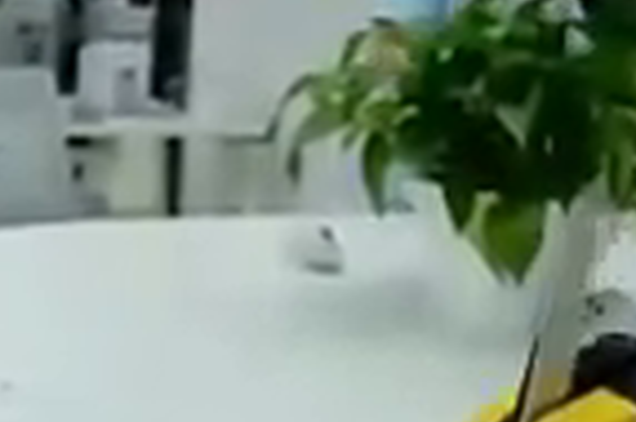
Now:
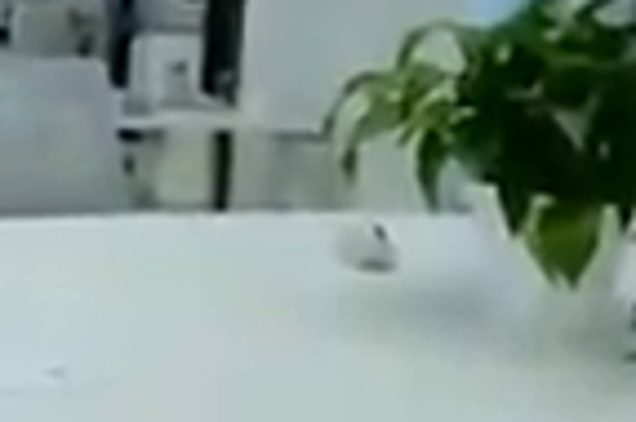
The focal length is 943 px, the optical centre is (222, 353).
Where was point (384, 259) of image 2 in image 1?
[331, 261]
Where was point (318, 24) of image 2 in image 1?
[264, 28]
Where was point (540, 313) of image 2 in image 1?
[487, 310]
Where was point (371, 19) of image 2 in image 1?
[316, 22]
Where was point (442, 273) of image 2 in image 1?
[389, 273]
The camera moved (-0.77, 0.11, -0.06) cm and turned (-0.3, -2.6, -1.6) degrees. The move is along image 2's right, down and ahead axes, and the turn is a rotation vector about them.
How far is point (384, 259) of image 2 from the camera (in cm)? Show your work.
Same point in image 1: (331, 261)
Lens distortion: small
Without the rotation = (331, 261) rotated by (0.3, 2.6, 1.6) degrees = (377, 259)
Disparity in x = 377 − 384 = -7 px, too small to triangulate
Depth ≈ 104.1 cm
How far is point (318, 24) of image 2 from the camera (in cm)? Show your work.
Same point in image 1: (264, 28)
Lens distortion: too large to triangulate
Depth ≈ 338.5 cm
